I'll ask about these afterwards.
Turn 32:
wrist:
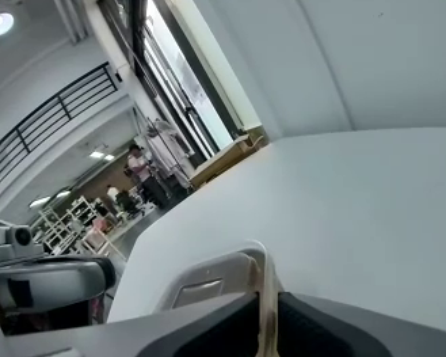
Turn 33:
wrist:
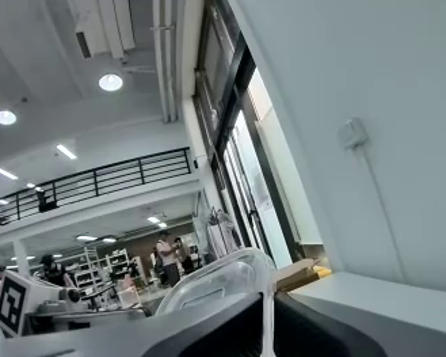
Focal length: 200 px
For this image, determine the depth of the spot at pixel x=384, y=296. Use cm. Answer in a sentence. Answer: Measured from the camera, the spot at pixel x=384, y=296 is 40.9 cm away.
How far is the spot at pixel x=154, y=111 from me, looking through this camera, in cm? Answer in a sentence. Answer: The spot at pixel x=154, y=111 is at a depth of 572.2 cm.
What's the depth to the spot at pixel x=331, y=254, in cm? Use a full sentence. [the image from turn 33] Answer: The distance from the camera to the spot at pixel x=331, y=254 comes out to 79.4 cm.
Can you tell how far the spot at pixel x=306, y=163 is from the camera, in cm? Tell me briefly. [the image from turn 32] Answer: The depth of the spot at pixel x=306, y=163 is 42.0 cm.
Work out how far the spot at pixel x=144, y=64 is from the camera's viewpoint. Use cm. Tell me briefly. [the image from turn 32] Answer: The spot at pixel x=144, y=64 sits 309.8 cm from the camera.
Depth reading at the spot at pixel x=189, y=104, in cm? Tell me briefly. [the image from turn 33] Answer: The spot at pixel x=189, y=104 sits 524.5 cm from the camera.
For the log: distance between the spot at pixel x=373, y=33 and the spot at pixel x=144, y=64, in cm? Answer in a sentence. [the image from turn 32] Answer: The real-world distance between the spot at pixel x=373, y=33 and the spot at pixel x=144, y=64 is approximately 357.8 cm.
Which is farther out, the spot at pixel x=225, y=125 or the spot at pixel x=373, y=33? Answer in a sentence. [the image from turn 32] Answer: Looking at the spot at pixel x=225, y=125 and the spot at pixel x=373, y=33, the one further back is the spot at pixel x=225, y=125.
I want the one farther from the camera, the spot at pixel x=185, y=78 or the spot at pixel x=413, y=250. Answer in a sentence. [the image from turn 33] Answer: Of the spot at pixel x=185, y=78 and the spot at pixel x=413, y=250, the one farther from the camera is the spot at pixel x=185, y=78.
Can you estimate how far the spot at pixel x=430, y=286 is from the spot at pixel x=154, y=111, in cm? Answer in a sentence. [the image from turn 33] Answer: From the spot at pixel x=154, y=111 to the spot at pixel x=430, y=286 it is 634.9 cm.
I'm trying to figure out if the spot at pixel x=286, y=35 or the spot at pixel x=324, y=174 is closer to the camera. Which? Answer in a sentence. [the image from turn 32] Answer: The nearer to the camera, of the spot at pixel x=286, y=35 and the spot at pixel x=324, y=174, is the spot at pixel x=324, y=174.
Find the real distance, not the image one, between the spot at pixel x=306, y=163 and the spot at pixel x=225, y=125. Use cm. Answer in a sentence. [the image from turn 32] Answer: From the spot at pixel x=306, y=163 to the spot at pixel x=225, y=125 it is 149.2 cm.
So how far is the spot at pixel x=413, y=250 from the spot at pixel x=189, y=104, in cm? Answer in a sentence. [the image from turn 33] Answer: Taking depth into account, the spot at pixel x=413, y=250 and the spot at pixel x=189, y=104 are 547.1 cm apart.
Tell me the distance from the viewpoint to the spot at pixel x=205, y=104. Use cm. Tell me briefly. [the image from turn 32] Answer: The spot at pixel x=205, y=104 sits 212.5 cm from the camera.
